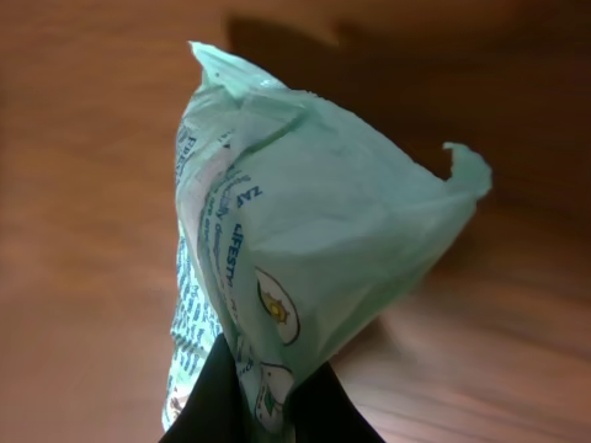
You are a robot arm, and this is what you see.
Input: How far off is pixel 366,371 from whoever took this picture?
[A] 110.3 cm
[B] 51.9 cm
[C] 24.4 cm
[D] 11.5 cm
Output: [D]
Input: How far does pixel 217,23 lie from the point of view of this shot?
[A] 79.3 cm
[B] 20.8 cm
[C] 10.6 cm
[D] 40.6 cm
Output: [C]
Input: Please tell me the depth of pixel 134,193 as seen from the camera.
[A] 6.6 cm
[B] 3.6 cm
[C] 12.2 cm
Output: [C]
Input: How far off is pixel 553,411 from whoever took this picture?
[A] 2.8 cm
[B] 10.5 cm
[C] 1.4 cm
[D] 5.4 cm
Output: [B]
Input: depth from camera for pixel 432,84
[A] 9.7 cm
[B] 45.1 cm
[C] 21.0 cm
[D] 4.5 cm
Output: [A]
